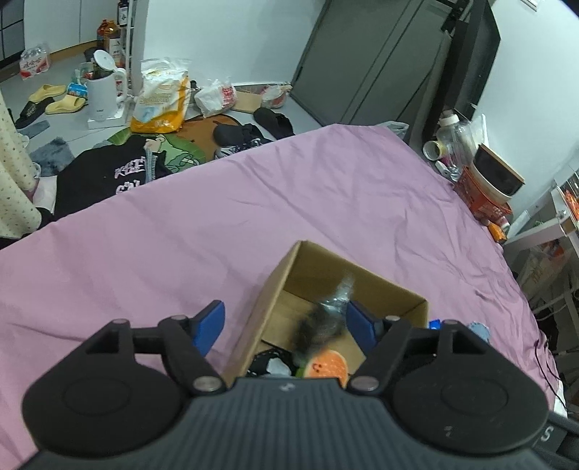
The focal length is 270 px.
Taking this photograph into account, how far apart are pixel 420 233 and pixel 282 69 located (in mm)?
1356

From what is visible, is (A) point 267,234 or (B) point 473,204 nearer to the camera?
(A) point 267,234

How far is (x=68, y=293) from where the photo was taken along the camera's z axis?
22.7 centimetres

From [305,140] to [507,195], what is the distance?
530 mm

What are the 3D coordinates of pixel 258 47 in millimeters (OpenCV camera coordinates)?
(-140, -990, 1117)

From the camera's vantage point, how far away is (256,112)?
125.3cm

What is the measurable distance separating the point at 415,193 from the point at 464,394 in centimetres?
53.3

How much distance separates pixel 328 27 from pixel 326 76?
1.000 ft

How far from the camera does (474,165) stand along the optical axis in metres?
0.544

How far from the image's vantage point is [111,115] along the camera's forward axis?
90.8 cm

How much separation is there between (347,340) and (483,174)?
0.550 metres

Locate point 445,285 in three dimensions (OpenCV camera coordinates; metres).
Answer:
(0.275, 0.078, 0.403)

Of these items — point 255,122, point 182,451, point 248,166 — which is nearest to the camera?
point 182,451

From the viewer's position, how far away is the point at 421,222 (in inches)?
18.45

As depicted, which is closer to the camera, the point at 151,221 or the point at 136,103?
the point at 151,221

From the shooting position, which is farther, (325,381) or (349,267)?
(349,267)

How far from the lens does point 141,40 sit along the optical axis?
0.765m

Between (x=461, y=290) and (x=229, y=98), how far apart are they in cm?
120.5

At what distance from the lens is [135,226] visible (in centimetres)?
30.1

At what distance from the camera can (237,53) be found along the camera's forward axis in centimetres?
108.2

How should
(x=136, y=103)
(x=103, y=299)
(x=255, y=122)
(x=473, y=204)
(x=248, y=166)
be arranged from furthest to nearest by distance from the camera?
(x=255, y=122), (x=136, y=103), (x=473, y=204), (x=248, y=166), (x=103, y=299)

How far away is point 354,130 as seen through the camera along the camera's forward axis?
567 millimetres

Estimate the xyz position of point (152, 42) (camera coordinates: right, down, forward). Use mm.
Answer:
(-552, -814, 779)
